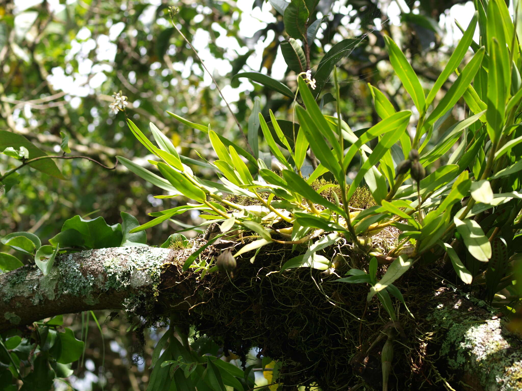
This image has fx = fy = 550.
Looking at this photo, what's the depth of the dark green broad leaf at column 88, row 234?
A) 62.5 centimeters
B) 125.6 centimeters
A
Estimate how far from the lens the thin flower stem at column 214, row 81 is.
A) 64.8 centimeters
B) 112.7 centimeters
A
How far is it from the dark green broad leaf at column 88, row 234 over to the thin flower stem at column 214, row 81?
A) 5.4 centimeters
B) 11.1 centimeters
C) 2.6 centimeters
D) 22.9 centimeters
D
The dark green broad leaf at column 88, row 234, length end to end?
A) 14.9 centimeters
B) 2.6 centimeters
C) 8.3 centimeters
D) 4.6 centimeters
C
